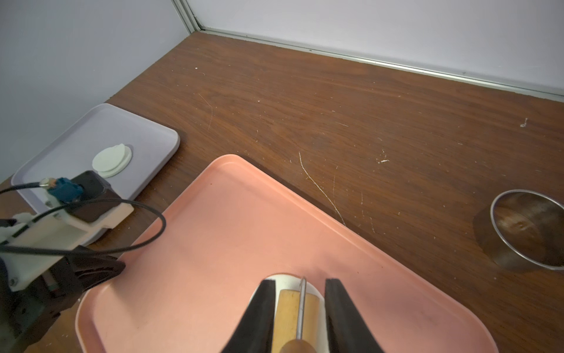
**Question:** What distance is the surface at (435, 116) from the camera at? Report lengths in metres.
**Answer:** 0.325 m.

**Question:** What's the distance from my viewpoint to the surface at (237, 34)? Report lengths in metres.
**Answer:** 0.566 m.

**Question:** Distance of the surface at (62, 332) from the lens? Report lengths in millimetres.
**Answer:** 240 mm.

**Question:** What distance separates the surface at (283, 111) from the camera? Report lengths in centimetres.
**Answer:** 38.9 cm.

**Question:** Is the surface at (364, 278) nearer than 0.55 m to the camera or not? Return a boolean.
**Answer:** True

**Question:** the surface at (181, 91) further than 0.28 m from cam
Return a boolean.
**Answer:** True

